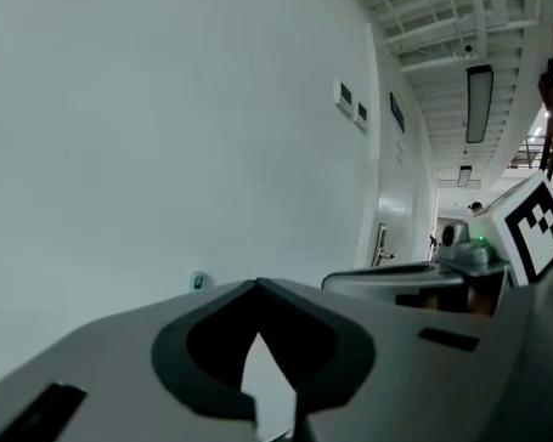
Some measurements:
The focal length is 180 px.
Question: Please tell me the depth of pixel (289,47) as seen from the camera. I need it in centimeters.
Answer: around 30.8 centimeters

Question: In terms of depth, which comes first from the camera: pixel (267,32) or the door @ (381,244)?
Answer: pixel (267,32)

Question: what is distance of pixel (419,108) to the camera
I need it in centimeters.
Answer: around 161.1 centimeters

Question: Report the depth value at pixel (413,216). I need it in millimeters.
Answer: around 1353 millimeters

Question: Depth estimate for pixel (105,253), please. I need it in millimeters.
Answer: around 176 millimeters

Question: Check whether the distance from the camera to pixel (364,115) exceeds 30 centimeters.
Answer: yep

